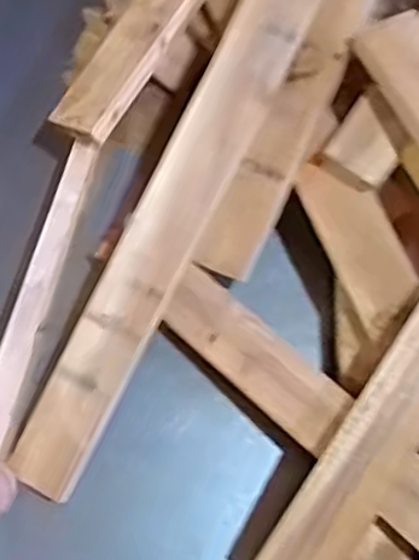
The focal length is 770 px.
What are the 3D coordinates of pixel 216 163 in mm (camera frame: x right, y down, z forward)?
(5, -87, 577)

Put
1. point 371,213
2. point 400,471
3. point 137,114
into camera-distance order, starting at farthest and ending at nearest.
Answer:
1. point 137,114
2. point 371,213
3. point 400,471

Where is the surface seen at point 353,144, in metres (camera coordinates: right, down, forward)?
(0.109, -0.103, 0.599)

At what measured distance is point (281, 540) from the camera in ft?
1.760

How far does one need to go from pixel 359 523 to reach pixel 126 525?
18.1cm

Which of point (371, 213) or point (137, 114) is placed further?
point (137, 114)

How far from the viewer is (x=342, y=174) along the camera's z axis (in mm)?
614

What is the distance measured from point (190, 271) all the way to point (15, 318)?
137 millimetres

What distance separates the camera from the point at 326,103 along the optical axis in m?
0.611

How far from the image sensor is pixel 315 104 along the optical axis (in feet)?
1.987

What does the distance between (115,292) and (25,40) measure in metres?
0.292

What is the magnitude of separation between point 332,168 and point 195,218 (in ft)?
0.405

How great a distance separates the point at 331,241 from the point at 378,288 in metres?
0.052

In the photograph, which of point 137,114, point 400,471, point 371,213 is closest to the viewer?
point 400,471

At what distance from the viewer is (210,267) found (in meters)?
0.618

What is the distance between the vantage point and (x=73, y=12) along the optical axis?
728 mm

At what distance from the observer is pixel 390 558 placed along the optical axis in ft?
1.856

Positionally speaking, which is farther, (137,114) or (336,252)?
(137,114)

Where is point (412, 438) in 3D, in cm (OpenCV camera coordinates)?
(13.8, 10.8, 54.5)

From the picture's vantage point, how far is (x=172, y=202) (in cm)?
57.6

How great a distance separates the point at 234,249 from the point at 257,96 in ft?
0.394

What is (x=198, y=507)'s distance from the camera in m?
0.601

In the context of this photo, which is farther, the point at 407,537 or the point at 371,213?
the point at 371,213
